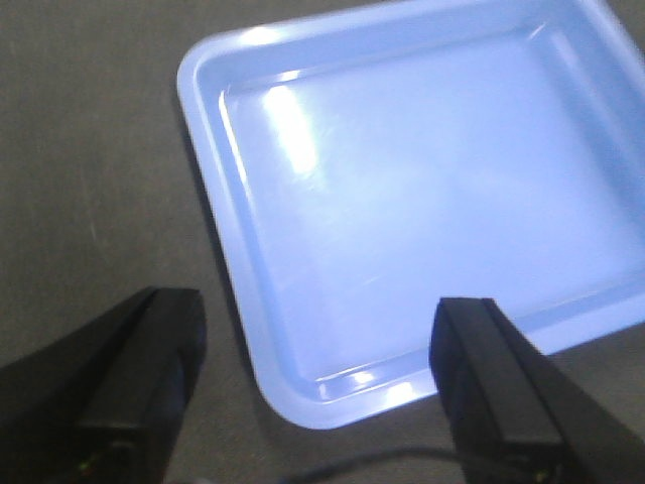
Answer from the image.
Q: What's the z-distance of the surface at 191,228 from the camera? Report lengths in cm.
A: Looks like 32.4 centimetres.
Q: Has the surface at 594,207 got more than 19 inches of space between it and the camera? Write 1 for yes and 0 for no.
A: 0
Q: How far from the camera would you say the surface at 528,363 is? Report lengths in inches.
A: 3.4 inches.
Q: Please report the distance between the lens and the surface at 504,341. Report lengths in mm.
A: Depth: 93 millimetres.
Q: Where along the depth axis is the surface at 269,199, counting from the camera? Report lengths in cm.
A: I'd estimate 33.5 centimetres.
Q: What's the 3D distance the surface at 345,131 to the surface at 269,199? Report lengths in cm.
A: The distance is about 7.6 centimetres.
